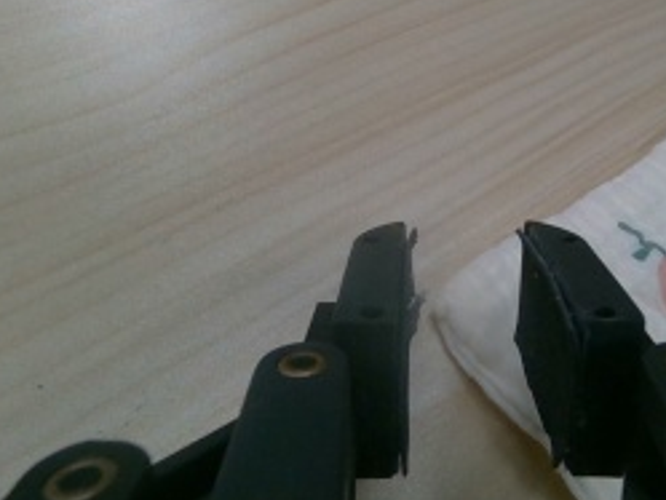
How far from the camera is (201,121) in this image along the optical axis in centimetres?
14.3

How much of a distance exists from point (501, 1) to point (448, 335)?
0.13 metres

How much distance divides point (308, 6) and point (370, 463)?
0.449 ft

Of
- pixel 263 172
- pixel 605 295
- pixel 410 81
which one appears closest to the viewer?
pixel 605 295

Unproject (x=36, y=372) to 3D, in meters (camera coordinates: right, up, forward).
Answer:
(-0.052, -0.022, 0.110)

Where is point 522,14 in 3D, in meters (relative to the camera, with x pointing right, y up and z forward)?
(0.062, 0.077, 0.181)

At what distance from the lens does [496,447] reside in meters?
0.11

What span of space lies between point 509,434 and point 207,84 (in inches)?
4.29

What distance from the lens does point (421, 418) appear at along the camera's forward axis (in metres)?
0.11

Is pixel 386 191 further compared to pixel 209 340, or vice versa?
pixel 386 191

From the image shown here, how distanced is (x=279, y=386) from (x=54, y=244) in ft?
0.25

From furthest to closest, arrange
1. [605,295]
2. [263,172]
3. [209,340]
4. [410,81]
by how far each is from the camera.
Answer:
1. [410,81]
2. [263,172]
3. [209,340]
4. [605,295]

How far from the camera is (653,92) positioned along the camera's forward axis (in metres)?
0.17

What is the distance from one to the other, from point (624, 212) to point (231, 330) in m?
0.10

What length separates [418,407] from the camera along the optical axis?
113 millimetres

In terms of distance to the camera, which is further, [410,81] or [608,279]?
[410,81]

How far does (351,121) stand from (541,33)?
7.8cm

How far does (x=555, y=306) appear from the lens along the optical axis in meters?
0.08

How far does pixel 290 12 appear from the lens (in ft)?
0.55

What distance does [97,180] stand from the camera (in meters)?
0.13

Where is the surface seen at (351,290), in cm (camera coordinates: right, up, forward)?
(0.3, -0.6, 8.1)

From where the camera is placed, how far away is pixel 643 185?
145mm
